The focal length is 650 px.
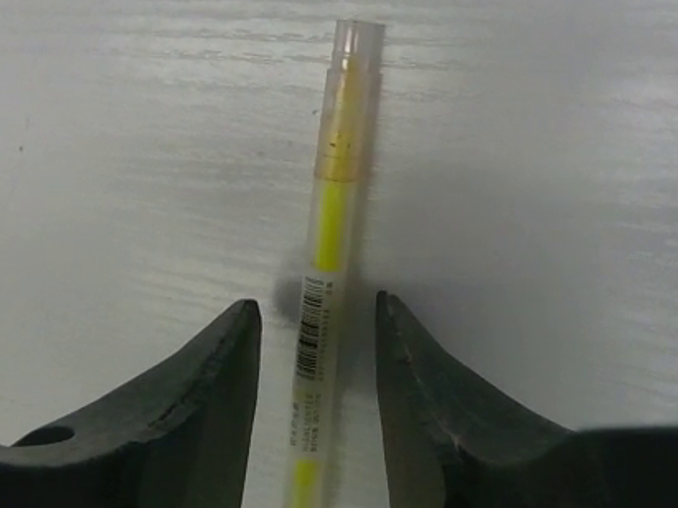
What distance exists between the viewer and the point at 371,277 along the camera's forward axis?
14.6 centimetres

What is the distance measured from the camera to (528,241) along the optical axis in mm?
135

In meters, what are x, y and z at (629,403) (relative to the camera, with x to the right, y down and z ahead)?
(0.061, 0.032, 0.138)

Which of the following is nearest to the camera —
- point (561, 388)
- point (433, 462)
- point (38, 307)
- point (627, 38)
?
point (433, 462)

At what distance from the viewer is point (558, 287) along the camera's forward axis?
0.136m

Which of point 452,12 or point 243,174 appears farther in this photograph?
point 243,174

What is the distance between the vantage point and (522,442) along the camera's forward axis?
0.227 feet

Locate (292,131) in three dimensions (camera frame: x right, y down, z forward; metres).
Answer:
(-0.010, -0.027, 0.142)

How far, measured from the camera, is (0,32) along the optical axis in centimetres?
15.4

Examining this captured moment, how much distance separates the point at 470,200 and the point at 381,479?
7.2 cm

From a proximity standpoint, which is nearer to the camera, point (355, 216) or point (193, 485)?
point (193, 485)

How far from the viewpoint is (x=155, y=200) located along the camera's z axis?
0.155 meters

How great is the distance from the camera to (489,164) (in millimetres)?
132

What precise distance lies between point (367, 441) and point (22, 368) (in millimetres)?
99

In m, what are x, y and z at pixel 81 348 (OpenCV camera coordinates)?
(-0.068, 0.025, 0.174)

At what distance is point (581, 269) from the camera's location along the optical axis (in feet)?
0.438

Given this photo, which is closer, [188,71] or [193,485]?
[193,485]

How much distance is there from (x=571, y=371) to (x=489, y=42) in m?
0.071

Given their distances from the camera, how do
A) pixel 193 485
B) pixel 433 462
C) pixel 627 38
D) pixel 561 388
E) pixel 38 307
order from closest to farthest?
pixel 433 462
pixel 193 485
pixel 627 38
pixel 561 388
pixel 38 307

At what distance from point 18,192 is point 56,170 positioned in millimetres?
14

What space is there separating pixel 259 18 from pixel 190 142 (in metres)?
0.032

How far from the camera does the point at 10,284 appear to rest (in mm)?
175

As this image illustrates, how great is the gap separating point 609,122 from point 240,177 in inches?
3.10
